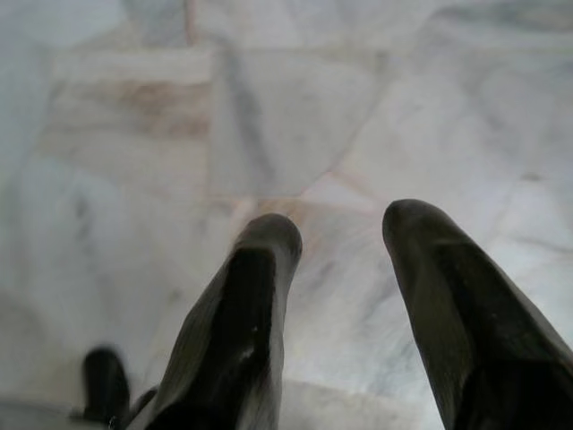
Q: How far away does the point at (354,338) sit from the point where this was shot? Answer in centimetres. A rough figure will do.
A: 63 centimetres.
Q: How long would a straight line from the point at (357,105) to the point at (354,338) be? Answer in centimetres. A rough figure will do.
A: I'd say 46 centimetres.
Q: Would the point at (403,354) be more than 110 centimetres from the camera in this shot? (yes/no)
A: no
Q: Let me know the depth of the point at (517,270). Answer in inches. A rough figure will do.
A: 27 inches.
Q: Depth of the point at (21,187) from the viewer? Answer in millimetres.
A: Close to 776 millimetres.
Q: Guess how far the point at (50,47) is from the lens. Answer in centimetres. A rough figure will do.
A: Roughly 82 centimetres from the viewpoint.
